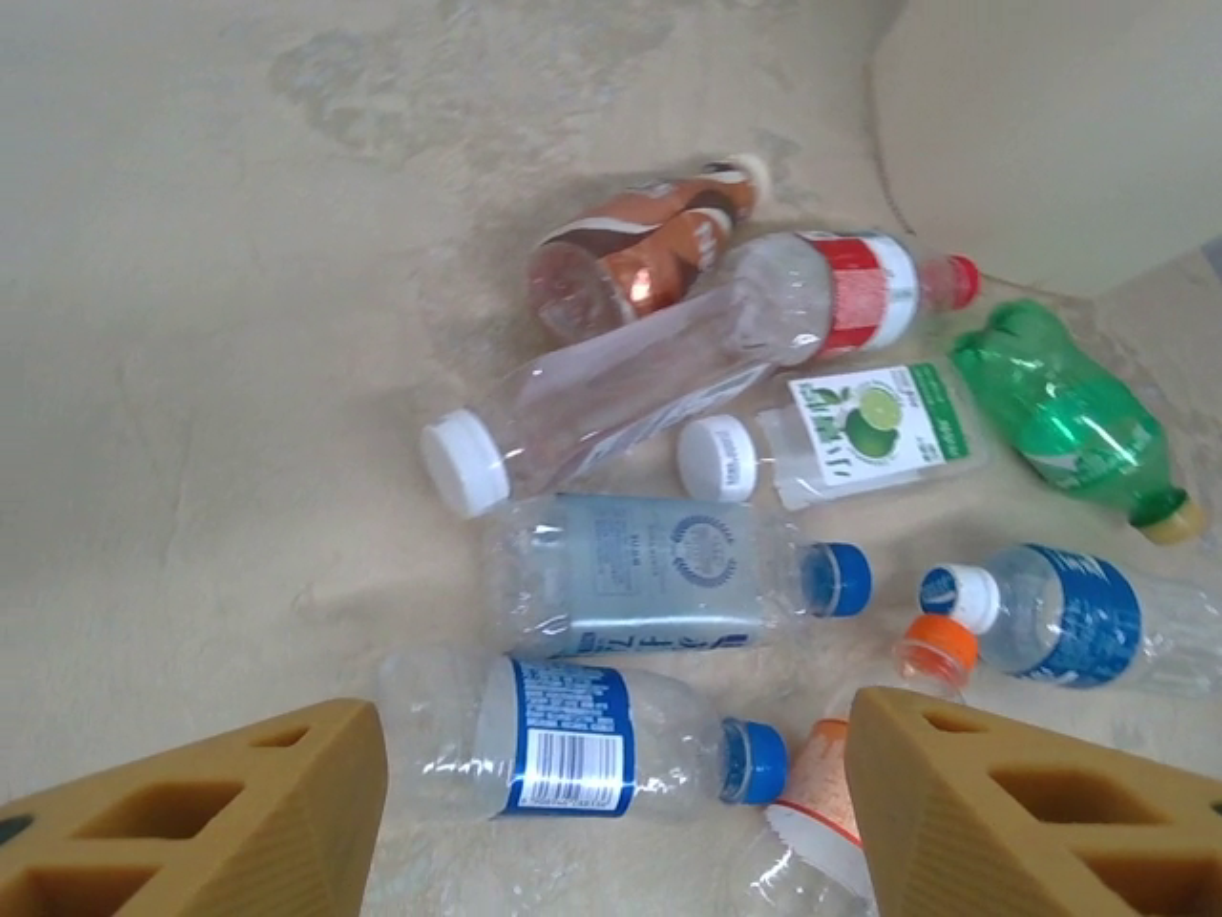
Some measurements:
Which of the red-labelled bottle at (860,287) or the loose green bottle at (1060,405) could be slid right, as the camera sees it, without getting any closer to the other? the loose green bottle
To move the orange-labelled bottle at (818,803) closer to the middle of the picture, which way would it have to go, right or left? left
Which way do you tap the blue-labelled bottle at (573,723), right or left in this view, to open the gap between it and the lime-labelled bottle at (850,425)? left
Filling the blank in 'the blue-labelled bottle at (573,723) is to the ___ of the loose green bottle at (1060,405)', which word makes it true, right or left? left
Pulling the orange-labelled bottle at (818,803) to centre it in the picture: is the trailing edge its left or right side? right
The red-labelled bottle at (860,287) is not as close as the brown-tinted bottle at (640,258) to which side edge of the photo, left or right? left
